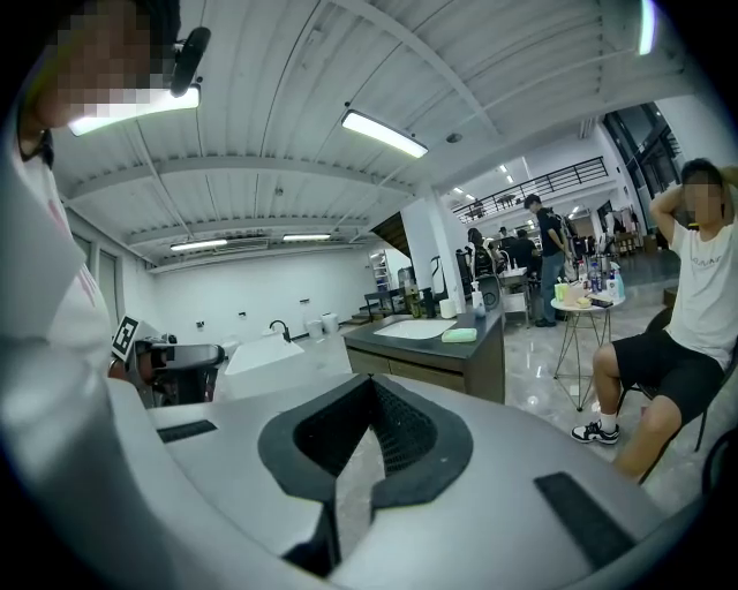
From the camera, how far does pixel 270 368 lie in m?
1.360

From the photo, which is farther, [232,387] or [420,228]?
[420,228]

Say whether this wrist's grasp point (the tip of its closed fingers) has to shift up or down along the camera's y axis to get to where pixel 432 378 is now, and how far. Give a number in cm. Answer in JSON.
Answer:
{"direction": "down", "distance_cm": 27.4}

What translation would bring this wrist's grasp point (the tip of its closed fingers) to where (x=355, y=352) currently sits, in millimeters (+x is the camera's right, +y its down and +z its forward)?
(-82, 311, 870)

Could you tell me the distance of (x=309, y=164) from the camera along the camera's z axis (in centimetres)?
203.2

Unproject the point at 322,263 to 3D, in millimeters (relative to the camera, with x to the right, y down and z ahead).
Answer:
(-1566, -841, 5447)

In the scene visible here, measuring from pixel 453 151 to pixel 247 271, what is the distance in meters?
5.448

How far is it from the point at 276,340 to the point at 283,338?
0.105 meters

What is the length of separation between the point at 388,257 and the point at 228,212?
14.525 feet

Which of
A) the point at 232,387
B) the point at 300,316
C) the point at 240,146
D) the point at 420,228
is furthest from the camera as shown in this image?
the point at 300,316

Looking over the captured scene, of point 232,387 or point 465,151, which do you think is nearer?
point 232,387

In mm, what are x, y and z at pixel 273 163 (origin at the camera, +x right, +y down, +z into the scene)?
(-1234, -1607, 1758)

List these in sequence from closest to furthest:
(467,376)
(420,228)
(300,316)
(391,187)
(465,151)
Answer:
(467,376) < (465,151) < (391,187) < (420,228) < (300,316)

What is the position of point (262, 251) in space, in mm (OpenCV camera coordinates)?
(-2945, -1022, 4229)

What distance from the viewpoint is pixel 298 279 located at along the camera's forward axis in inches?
196.49

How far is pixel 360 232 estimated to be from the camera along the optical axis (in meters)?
4.965

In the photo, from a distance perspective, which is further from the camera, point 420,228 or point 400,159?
point 420,228

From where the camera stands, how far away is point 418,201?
3.594 meters

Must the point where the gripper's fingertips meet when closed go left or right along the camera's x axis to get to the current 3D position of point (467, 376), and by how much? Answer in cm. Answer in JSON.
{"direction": "right", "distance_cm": 30.9}

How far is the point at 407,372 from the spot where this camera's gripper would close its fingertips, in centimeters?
66.2

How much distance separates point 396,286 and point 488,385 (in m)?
5.063

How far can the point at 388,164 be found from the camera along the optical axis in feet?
8.078

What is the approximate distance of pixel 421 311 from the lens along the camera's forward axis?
1.120 meters

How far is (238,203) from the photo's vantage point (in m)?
2.391

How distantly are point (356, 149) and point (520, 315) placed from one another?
3605 millimetres

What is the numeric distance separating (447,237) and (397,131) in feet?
6.487

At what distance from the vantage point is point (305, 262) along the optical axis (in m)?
5.159
